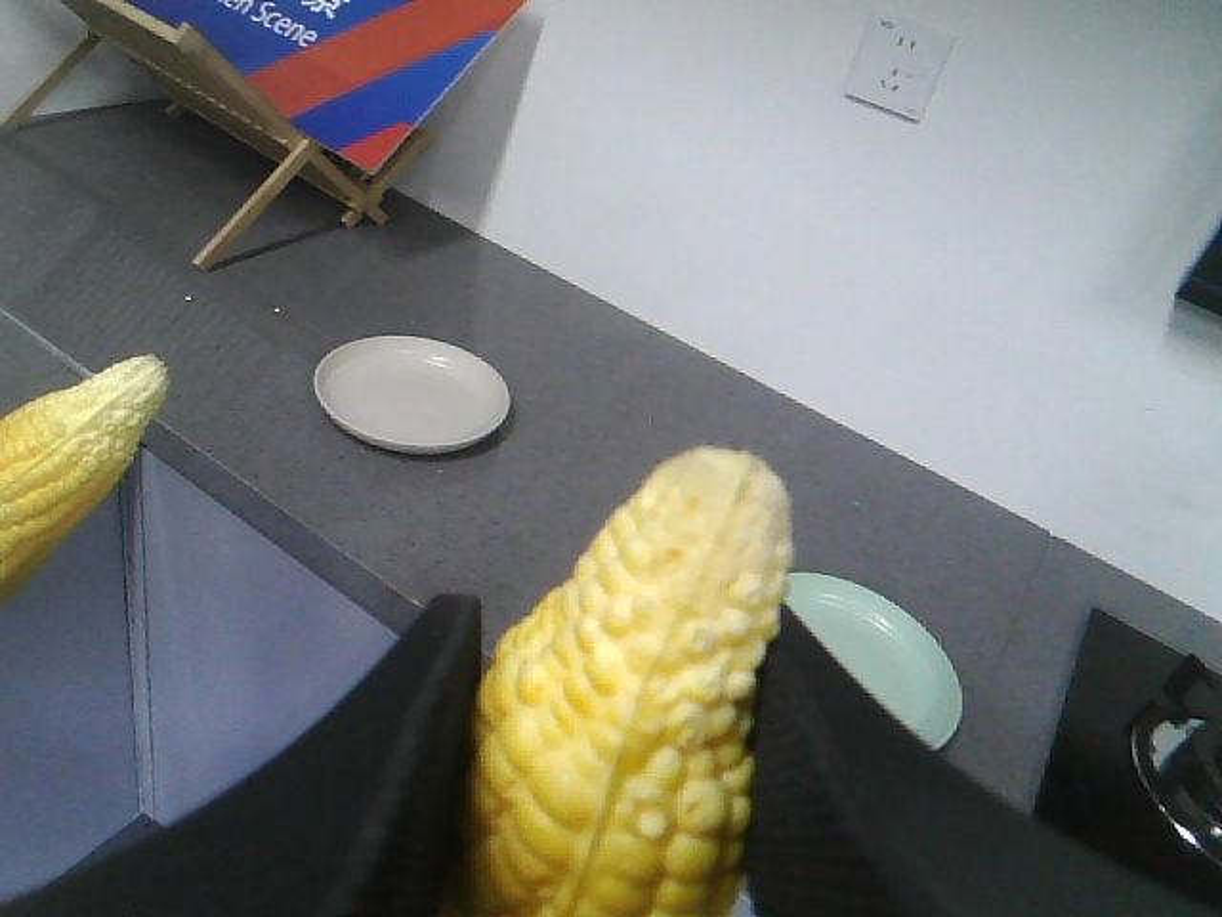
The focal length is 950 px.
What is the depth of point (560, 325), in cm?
119.9
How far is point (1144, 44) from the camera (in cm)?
87.0
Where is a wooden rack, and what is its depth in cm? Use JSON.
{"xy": [201, 81], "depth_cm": 106.6}
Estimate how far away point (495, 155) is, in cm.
130.2
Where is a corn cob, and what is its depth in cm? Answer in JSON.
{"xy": [608, 810], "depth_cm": 9.4}
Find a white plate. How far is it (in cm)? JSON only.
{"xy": [401, 392], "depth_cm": 99.3}
